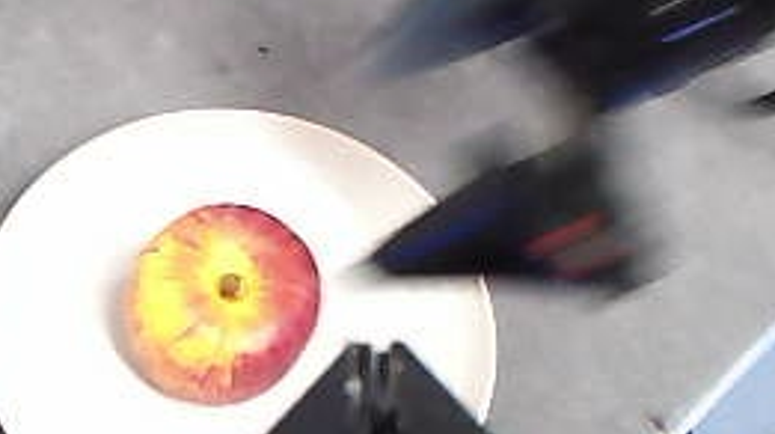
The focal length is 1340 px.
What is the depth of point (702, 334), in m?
0.589
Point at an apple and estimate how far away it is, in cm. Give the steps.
Location: (224, 289)
Edge pixels: (222, 206), (222, 402)
Apparent size = 402 − 206 = 196 px
True size ≈ 7.0 cm
Depth = focal length × true size ÷ apparent size = 1340 × 7.0 ÷ 196 = 47.9 cm
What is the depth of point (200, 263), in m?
0.477
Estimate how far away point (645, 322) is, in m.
0.586
